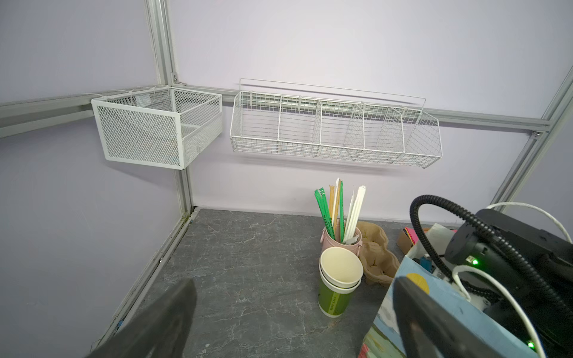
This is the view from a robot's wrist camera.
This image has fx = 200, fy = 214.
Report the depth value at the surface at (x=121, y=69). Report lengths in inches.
About 17.0 inches

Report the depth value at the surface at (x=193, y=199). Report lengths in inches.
About 30.1 inches

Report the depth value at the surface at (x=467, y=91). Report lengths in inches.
About 24.5 inches

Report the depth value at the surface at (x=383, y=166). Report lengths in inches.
About 29.0 inches

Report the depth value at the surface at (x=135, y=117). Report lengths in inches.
About 13.5 inches

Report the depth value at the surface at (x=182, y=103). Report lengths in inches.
About 22.9 inches

